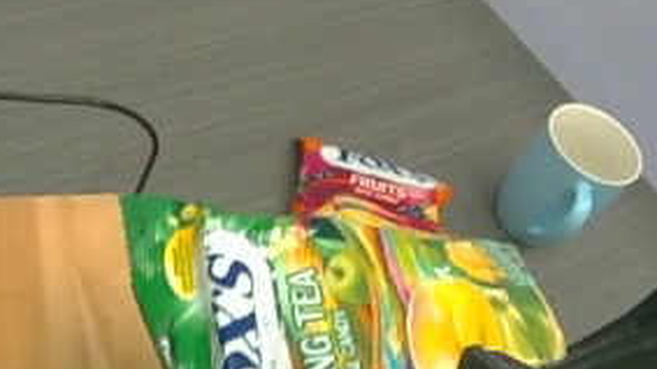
In real life, the light blue cup is about 12.1 centimeters long.
From the image, the width of the light blue cup is estimated at 7.3 centimeters.
